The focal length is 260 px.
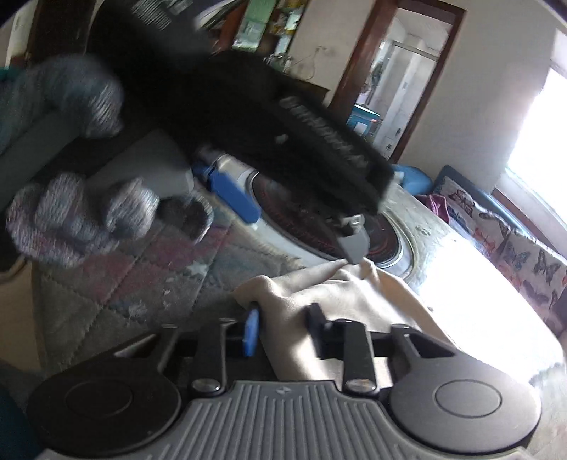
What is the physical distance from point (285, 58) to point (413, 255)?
2.57 metres

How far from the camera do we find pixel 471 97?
1.33 m

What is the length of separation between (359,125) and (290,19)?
5.450 ft

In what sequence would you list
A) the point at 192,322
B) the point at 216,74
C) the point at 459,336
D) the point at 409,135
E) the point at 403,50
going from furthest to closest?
the point at 403,50 > the point at 409,135 > the point at 459,336 > the point at 192,322 > the point at 216,74

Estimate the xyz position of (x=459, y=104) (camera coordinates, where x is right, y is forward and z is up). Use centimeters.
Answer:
(129.7, 141.6, 104.3)

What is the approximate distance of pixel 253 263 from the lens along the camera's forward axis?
221 millimetres

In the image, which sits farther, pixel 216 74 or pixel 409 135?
pixel 409 135

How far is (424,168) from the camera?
175.1 cm

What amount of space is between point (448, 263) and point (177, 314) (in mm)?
396

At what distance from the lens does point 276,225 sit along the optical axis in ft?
0.93

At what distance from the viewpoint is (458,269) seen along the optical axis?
363 mm

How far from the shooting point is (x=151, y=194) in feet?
0.33

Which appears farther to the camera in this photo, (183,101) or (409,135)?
(409,135)

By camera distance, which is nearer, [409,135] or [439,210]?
[439,210]

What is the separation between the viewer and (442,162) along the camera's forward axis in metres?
1.65

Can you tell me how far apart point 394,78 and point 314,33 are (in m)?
1.91

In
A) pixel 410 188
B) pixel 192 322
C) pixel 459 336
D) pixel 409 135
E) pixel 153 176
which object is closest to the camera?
pixel 153 176

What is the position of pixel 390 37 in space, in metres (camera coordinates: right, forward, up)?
(1.534, 2.651, 2.974)

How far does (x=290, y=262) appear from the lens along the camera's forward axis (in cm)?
23.9

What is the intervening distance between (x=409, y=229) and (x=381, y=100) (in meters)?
4.07

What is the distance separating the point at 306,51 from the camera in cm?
217.2

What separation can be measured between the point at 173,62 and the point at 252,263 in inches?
6.74

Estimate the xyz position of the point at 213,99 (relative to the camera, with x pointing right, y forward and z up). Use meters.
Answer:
(-0.024, 0.079, 0.050)
